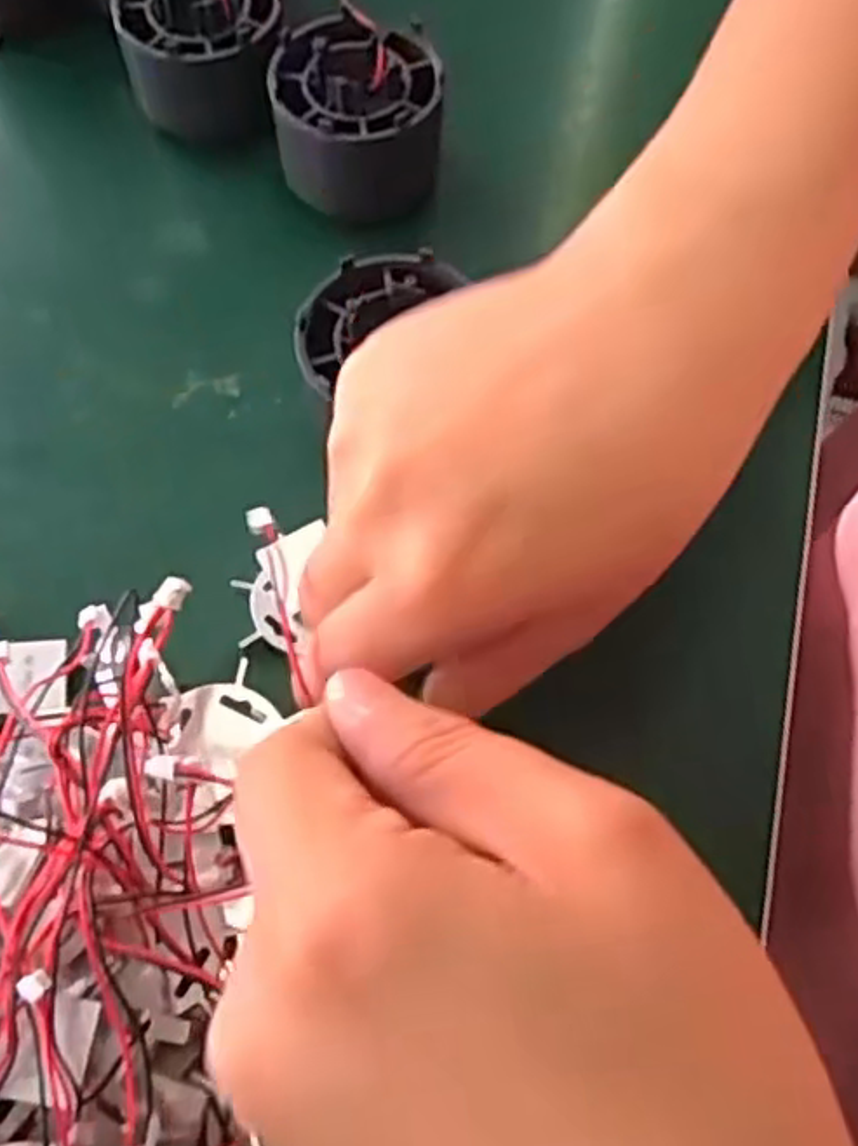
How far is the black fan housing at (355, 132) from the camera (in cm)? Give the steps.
Opposite edges: (346, 12), (346, 226)
Real size ~ 6.7 cm
Apparent size = 226 - 12 = 214 px
Focal length ~ 1030 px
Depth = focal length * real size / apparent size = 1030 * 6.7 / 214 = 32.2 cm
